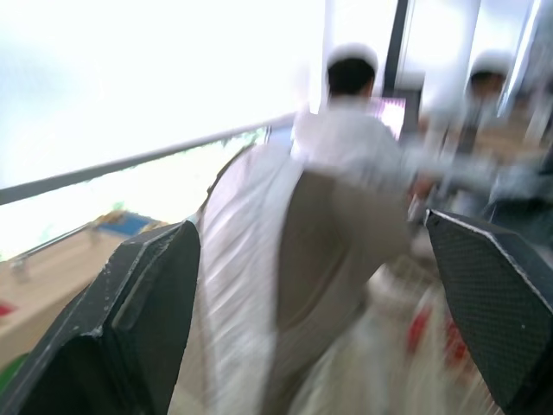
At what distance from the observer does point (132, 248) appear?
0.242 feet

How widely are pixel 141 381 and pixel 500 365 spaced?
7.1cm

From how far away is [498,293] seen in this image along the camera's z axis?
69 millimetres

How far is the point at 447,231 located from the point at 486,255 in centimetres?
2.0

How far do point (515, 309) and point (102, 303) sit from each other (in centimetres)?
7.7

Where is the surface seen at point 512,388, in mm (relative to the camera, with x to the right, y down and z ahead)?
(46, 36, 67)

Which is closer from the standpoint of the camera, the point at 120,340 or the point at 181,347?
the point at 120,340

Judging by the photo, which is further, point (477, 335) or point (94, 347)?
point (477, 335)

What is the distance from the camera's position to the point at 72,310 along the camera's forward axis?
6.1cm

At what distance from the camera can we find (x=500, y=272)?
0.07 metres

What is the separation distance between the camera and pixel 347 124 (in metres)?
0.94

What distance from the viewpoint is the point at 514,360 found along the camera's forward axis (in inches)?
2.57

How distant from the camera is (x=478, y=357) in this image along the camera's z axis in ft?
0.26

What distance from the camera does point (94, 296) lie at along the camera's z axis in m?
0.06

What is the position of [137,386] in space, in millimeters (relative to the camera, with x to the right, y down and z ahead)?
(-26, 33, 62)

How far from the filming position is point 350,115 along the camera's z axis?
940 mm

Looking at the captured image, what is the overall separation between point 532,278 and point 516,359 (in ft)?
0.05

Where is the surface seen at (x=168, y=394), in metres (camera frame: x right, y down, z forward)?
(-0.024, 0.040, 0.072)

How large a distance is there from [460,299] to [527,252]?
0.069 feet
